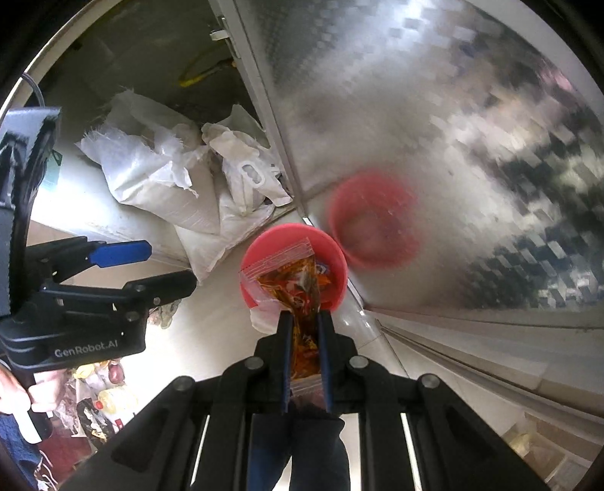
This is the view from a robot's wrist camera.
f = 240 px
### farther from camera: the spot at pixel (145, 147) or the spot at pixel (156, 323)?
spot at pixel (156, 323)

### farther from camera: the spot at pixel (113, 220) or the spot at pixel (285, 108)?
spot at pixel (113, 220)

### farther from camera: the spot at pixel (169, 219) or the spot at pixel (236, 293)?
spot at pixel (236, 293)

